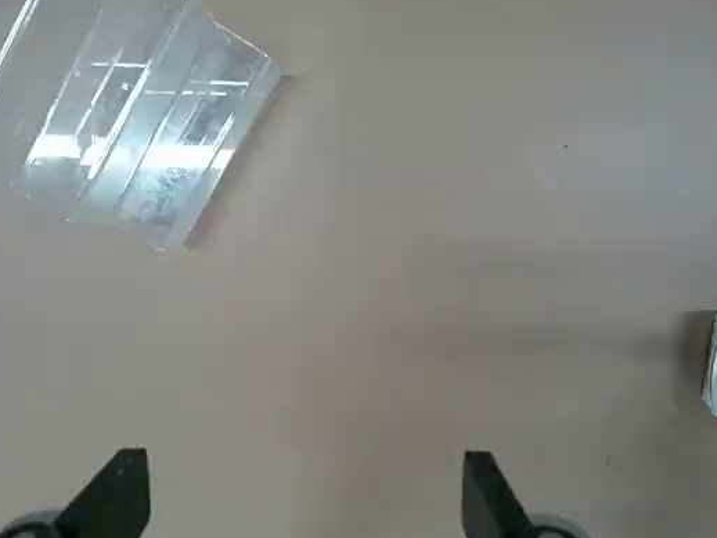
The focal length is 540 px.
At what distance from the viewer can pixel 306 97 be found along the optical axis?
0.616 metres

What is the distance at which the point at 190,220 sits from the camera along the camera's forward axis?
24.72 inches

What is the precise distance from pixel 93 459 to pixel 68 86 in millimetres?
457

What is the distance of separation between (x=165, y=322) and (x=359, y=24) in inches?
16.38

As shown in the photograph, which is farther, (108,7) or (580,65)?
(580,65)

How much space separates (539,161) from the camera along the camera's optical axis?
629 millimetres

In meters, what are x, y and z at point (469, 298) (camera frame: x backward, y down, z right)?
(-0.648, 0.035, 0.133)

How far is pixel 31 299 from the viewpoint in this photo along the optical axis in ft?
2.096

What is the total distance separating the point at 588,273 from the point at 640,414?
19.2cm

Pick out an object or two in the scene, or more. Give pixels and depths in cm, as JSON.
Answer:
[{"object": "holder", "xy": [100, 112], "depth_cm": 59.2}]

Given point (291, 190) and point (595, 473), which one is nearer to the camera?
point (291, 190)

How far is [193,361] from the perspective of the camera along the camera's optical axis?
0.653 meters

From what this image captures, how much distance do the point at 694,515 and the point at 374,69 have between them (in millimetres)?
682

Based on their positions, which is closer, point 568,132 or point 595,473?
point 568,132

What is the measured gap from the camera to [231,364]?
0.654 metres

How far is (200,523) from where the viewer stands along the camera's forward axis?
68.0cm

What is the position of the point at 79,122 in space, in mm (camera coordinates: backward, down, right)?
(-593, -165, -314)

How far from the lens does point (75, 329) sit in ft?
2.116
